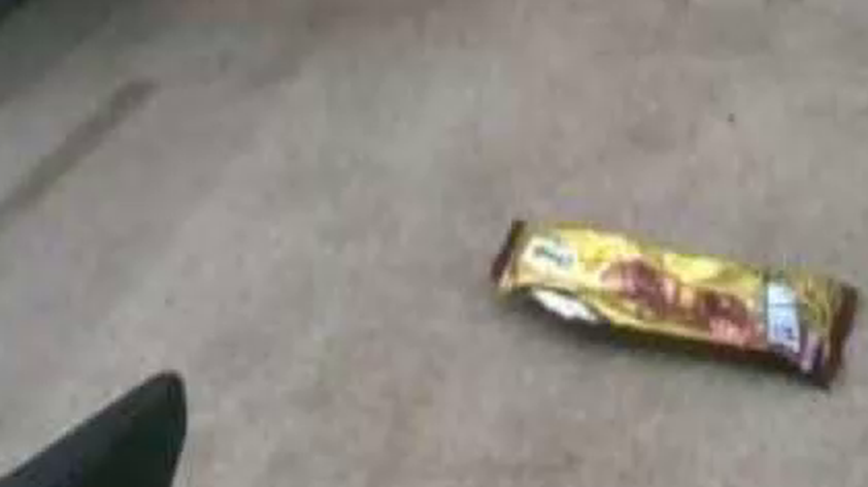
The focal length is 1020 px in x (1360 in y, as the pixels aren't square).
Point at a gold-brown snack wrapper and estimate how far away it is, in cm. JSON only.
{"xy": [790, 318], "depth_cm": 54.8}
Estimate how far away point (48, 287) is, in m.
0.712
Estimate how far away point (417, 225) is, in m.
0.699
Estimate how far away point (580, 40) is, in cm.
89.3
